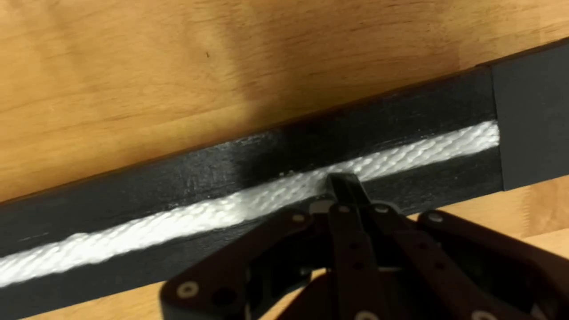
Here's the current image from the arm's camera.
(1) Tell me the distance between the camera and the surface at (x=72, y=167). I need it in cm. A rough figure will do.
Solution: 22 cm
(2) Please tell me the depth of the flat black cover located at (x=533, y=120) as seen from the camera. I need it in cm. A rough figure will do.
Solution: 17 cm
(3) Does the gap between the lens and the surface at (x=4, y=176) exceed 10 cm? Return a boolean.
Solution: true
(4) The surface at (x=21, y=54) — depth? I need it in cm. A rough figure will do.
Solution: 19 cm
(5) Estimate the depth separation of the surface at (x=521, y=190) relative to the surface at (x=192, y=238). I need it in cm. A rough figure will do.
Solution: 5 cm
